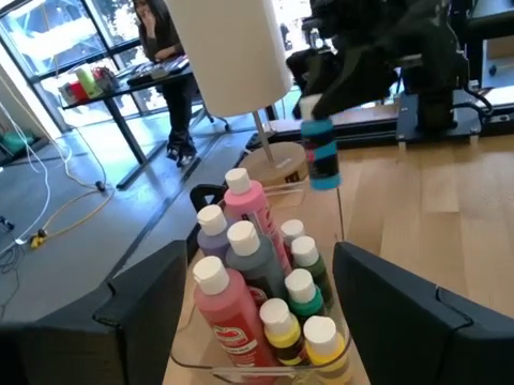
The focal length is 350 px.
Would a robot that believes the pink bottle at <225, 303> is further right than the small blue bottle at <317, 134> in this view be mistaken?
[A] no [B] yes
B
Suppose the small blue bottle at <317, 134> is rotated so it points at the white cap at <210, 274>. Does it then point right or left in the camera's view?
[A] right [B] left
B
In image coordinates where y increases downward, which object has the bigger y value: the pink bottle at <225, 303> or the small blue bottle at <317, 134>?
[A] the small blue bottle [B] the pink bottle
B
